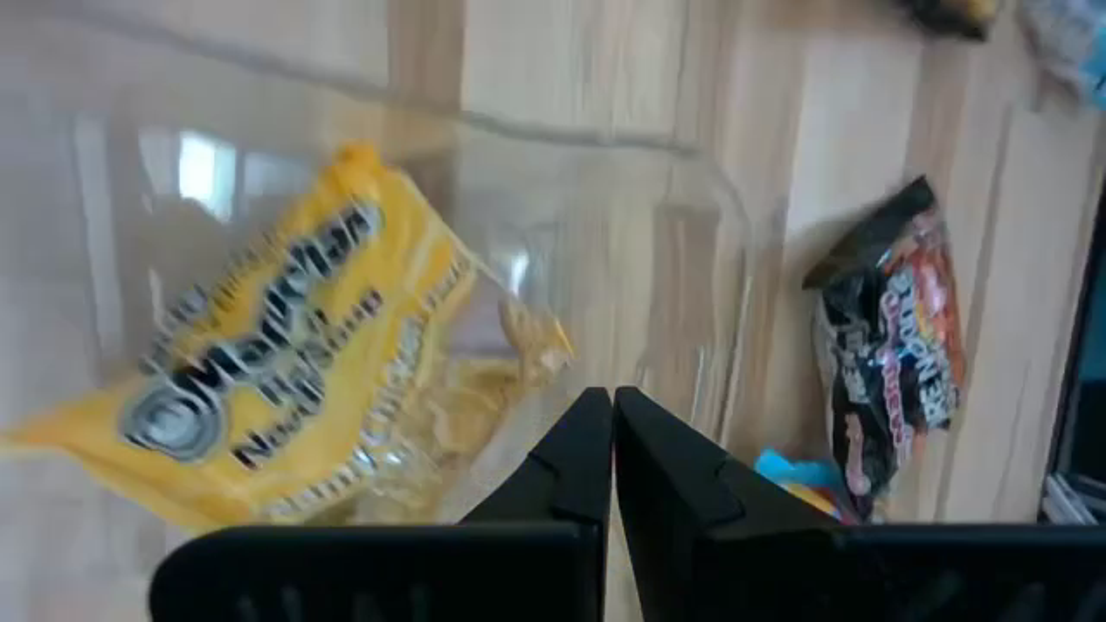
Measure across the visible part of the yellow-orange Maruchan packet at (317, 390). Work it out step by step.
Actual size ~ 11.2 cm
Endpoints: (168, 517), (474, 258)
Size in pixels = sqrt((474 - 168)**2 + (517 - 258)**2) = 401 px
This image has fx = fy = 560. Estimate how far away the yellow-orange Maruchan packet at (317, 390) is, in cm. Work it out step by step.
Depth = focal length * actual size / size in pixels = 560 * 11.2 / 401 = 15.6 cm
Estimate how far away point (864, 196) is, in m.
0.305
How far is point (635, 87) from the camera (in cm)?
23.9
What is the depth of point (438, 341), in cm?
17.5
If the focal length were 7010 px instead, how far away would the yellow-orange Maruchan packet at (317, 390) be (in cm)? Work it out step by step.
Depth = focal length * actual size / size in pixels = 7010 * 11.2 / 401 = 195.8 cm
